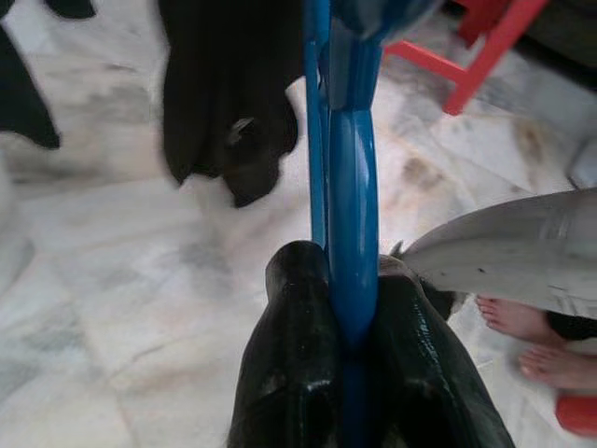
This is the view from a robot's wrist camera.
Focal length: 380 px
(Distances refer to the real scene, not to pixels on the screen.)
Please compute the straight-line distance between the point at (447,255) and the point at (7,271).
754 millimetres
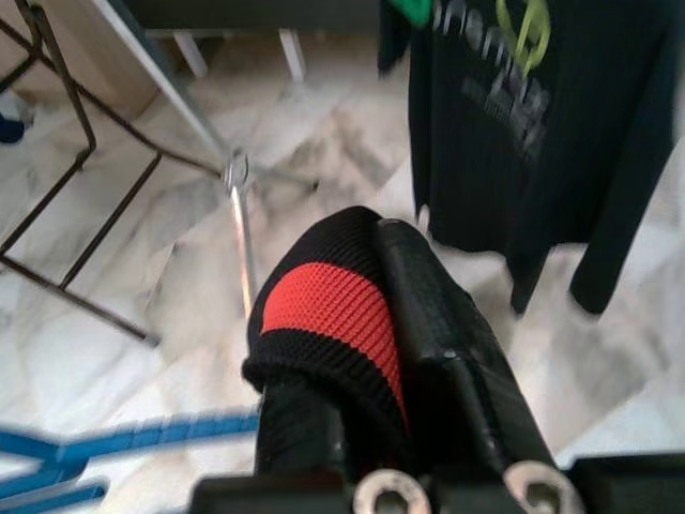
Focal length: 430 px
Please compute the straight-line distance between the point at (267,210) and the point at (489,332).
1108 millimetres
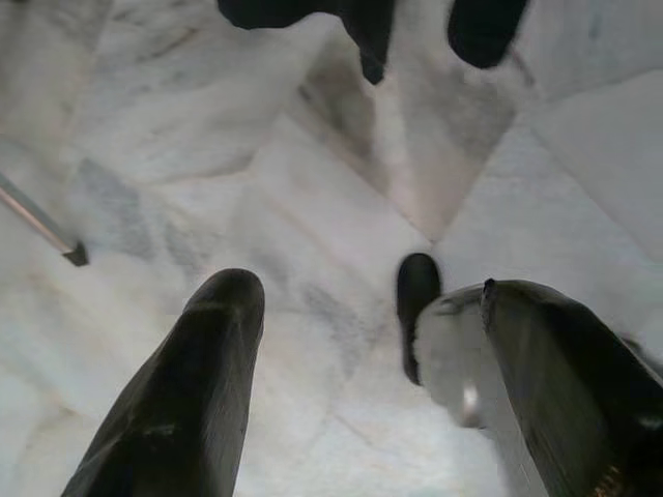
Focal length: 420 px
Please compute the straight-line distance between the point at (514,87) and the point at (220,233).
516 millimetres
